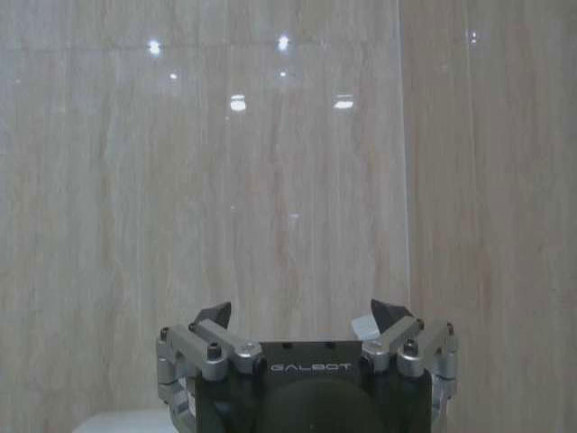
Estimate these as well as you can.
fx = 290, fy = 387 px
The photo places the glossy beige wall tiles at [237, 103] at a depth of 27.0 inches.
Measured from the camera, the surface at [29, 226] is 26.5 inches away.
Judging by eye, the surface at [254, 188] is 26.5 inches from the camera.
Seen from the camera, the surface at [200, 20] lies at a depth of 27.6 inches.
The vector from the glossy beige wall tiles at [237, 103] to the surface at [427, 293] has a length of 20.4 inches.
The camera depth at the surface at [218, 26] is 27.6 inches.
